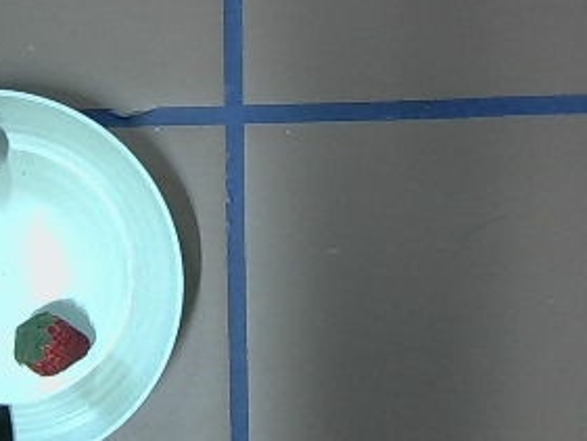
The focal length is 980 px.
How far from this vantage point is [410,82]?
0.505 m

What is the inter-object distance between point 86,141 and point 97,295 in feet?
0.270

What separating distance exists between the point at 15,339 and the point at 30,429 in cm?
5.2

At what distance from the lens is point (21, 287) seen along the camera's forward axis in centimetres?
50.8

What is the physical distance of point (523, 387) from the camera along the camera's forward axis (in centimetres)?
52.6

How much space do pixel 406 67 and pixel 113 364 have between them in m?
0.216

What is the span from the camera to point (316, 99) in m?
0.505

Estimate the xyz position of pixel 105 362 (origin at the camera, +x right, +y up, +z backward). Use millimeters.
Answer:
(-99, -74, -510)

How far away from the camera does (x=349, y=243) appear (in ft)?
1.690

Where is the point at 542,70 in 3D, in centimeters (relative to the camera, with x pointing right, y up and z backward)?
(12.7, 7.7, -50.5)

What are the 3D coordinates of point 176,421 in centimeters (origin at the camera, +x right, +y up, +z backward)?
(-6.3, -10.8, -52.6)

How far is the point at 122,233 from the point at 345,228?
116 millimetres

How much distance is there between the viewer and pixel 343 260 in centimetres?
51.6

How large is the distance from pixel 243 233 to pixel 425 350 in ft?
0.374

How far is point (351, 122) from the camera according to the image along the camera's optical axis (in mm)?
507

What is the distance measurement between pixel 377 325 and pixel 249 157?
11.1cm

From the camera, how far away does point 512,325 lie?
0.522m

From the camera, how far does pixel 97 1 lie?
497 millimetres
